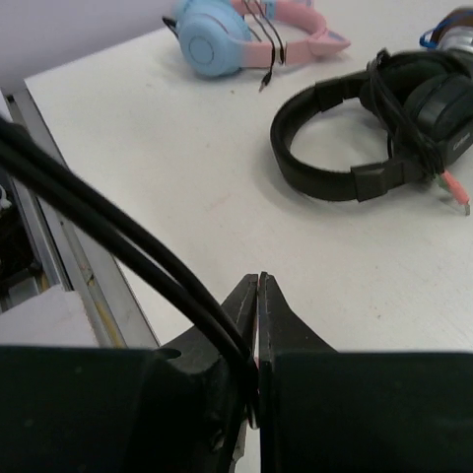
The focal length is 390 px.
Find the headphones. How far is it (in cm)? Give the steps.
Location: (213, 33)
Endpoints: (177, 38), (343, 38)
Size in pixels = 343 - 177 = 166 px
Actual size ≈ 20.1 cm
Depth = focal length × actual size / size in pixels = 390 × 20.1 / 166 = 47.2 cm
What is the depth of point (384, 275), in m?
0.286
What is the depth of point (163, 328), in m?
0.278
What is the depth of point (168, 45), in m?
0.572
